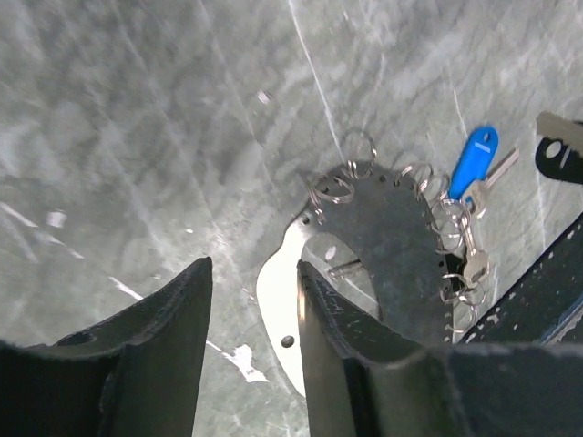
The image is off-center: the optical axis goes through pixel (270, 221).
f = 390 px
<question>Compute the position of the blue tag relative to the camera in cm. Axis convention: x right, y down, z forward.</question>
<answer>(12.7, -4.5, 23.4)</answer>
